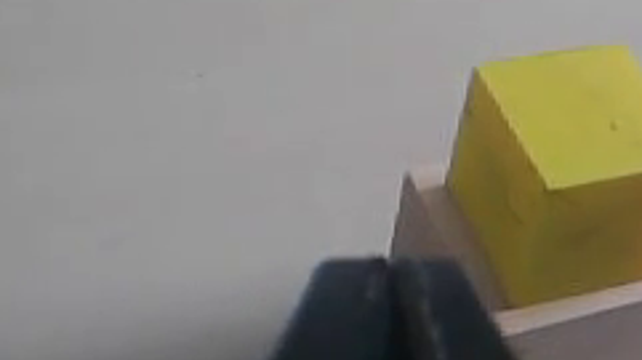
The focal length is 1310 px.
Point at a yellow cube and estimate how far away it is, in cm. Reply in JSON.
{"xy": [574, 172], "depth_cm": 41.7}
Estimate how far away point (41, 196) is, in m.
0.562
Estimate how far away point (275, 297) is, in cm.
53.6
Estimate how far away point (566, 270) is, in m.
0.442
